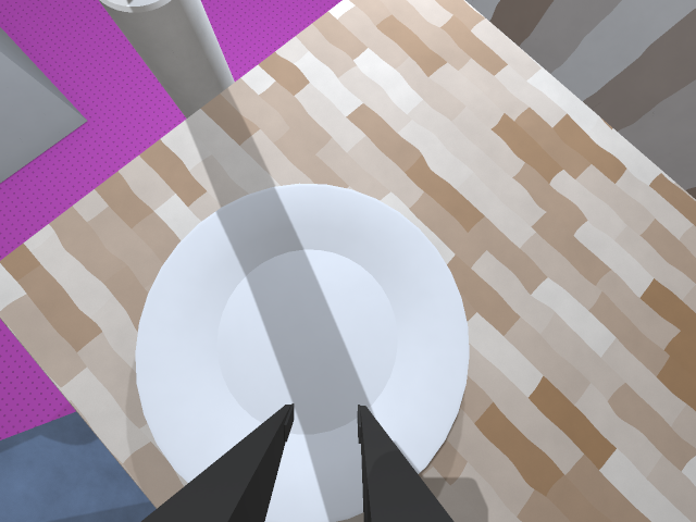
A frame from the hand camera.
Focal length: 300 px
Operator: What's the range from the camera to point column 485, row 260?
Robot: Its depth is about 10.7 inches.
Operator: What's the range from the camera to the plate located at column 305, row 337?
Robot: Its depth is about 9.8 inches.
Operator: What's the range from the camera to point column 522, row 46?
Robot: Its depth is about 18.0 inches.
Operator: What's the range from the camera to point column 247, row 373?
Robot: Its depth is about 9.5 inches.
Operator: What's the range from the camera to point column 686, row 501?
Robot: Its depth is about 9.7 inches.
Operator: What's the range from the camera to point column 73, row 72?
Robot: Its depth is about 43.8 inches.
